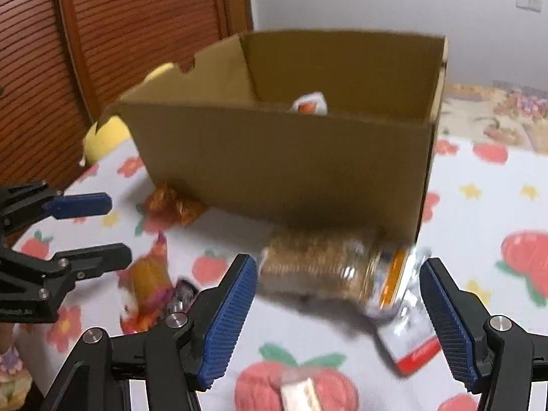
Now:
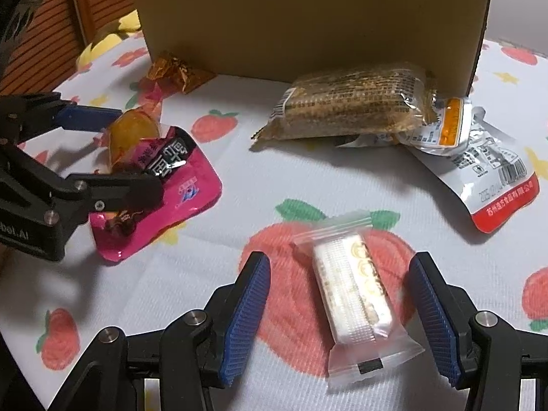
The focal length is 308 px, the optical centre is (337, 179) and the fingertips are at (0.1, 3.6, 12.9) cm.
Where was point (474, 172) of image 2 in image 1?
[404, 327]
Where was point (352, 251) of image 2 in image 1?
[304, 392]
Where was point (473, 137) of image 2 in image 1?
[408, 295]
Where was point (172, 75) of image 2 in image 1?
[171, 207]
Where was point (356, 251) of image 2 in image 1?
[307, 391]
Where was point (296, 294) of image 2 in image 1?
[272, 410]
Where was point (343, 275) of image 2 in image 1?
[298, 406]
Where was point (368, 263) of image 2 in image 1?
[315, 399]
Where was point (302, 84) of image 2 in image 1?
[274, 246]
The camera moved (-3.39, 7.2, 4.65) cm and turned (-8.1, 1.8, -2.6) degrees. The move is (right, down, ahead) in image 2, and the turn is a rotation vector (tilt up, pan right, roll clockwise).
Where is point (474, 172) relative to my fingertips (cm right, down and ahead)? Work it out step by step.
Same point in image 1: (404, 327)
Lens distortion: too large to triangulate
Depth by eye: about 14.0 cm
Right of the camera: about 6.7 cm
Down from the camera: about -0.3 cm
Offset = (right, down, depth) - fingertips = (6.7, -0.3, 14.0) - (0.1, 3.6, 12.9) = (6.6, -3.9, 1.1) cm
Between the fingers? no
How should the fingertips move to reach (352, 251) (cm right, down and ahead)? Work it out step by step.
Same point in image 1: (304, 392)
Lens distortion: too large to triangulate
Depth by eye: about 11.4 cm
Right of the camera = (x - centre x) * depth / focal length = (352 - 337) * 11.4 / 308 = 0.6 cm
Down from the camera = (y - centre y) * depth / focal length = (251 - 179) * 11.4 / 308 = 2.7 cm
Offset = (right, down, depth) - fingertips = (0.6, 2.7, 11.4) - (0.1, 3.6, 12.9) = (0.5, -0.9, -1.5) cm
Between the fingers? maybe
